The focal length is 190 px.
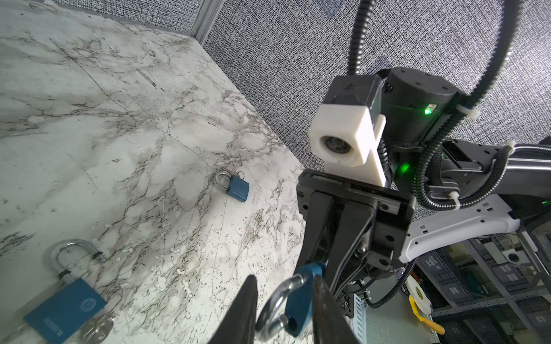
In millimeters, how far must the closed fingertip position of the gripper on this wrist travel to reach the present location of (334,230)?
79

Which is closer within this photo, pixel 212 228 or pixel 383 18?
pixel 212 228

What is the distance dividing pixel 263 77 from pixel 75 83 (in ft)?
1.60

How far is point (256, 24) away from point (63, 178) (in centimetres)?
61.6

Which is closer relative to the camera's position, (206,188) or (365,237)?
(365,237)

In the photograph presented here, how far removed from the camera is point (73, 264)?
189 millimetres

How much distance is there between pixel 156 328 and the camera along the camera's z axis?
0.21 metres

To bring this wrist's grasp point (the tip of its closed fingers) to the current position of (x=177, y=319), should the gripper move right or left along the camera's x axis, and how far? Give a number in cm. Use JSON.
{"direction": "left", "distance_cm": 12.2}

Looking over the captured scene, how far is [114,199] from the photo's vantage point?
239 millimetres

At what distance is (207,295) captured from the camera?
25.6 cm

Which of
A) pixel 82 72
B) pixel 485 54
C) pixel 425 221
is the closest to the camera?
pixel 82 72

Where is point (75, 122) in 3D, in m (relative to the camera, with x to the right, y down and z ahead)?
(-0.277, -0.067, 0.255)

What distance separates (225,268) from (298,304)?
0.738 ft

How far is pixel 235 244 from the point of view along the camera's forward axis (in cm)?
32.5

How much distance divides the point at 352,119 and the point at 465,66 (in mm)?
638

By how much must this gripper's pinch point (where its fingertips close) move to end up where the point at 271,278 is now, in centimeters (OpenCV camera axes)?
(-2.1, 11.8, 24.5)

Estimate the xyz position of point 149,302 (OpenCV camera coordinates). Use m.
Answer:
(-0.148, 0.130, 0.212)

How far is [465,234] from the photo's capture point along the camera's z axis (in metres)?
0.35

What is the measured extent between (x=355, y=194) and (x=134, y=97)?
1.301 feet

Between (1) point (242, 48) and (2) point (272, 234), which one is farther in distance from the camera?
(1) point (242, 48)

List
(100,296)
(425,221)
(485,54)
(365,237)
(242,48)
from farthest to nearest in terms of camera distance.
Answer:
(242,48)
(485,54)
(425,221)
(100,296)
(365,237)

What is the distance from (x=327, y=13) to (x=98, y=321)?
2.382ft

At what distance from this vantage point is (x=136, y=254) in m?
0.23

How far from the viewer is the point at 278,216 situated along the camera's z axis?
17.31 inches

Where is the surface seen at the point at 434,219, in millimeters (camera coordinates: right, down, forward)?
(301, 81, 385)

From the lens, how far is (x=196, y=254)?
27.2 centimetres

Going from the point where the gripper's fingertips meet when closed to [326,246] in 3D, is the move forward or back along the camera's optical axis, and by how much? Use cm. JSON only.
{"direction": "forward", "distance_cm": 5.7}
